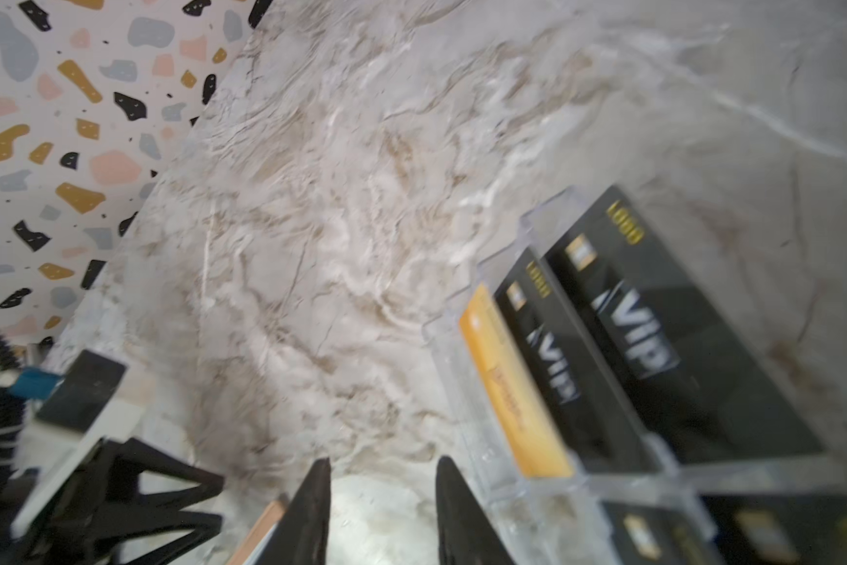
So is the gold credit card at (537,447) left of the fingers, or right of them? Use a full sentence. To grasp the gold credit card at (537,447), the jaws have to slide right.
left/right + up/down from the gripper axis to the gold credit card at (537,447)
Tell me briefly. Move 71 millimetres to the right and 42 millimetres down.
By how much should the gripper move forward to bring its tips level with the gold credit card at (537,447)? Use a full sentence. In the gripper's forward direction, the gap from the tips to the gold credit card at (537,447) measures 43 millimetres.
